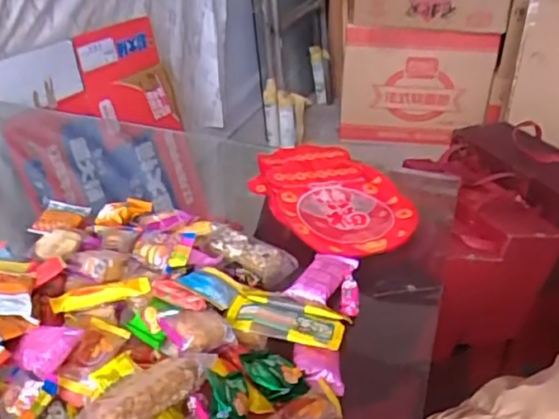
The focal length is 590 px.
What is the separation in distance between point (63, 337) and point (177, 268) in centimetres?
14.2

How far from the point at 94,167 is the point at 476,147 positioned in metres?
0.74

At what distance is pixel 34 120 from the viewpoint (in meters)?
1.06

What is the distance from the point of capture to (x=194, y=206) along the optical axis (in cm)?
154.0

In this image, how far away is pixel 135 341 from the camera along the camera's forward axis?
0.48m

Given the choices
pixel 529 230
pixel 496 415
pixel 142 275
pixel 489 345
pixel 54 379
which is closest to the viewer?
pixel 496 415

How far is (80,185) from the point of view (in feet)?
3.90

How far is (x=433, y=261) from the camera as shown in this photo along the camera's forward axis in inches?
28.56

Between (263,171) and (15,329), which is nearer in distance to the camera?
(15,329)

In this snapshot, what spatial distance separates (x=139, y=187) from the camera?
1.34m

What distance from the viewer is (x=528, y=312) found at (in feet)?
2.98

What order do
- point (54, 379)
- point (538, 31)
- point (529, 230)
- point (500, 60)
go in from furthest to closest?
point (500, 60), point (538, 31), point (529, 230), point (54, 379)

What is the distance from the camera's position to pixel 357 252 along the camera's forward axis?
613 mm

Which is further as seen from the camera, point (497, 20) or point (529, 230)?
point (497, 20)

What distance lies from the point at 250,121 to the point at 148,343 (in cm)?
158.0

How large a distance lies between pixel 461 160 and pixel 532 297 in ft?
0.80

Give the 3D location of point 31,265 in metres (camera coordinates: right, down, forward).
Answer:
(-0.218, 0.050, 0.516)

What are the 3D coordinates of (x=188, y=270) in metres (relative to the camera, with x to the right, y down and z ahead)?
(-0.084, 0.057, 0.538)

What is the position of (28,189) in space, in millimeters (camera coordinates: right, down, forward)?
(-460, -37, 1078)

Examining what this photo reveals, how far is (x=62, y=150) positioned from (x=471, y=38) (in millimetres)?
1072

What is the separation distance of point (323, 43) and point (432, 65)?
1.338 ft

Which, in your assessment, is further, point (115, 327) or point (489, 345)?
point (489, 345)

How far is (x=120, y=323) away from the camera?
0.50m
